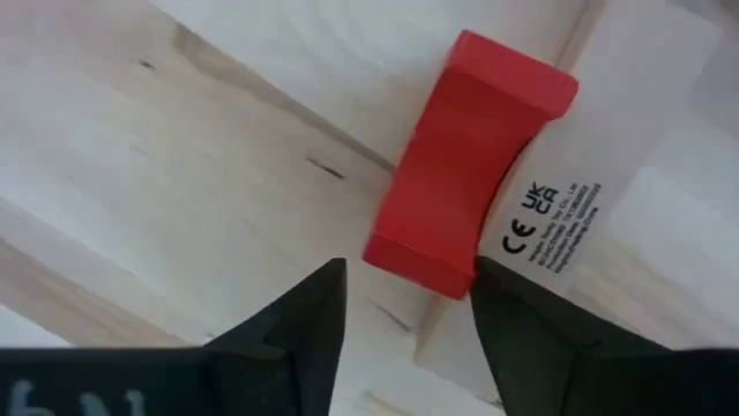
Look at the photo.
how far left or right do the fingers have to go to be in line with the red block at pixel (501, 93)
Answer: Right 0.019 m.
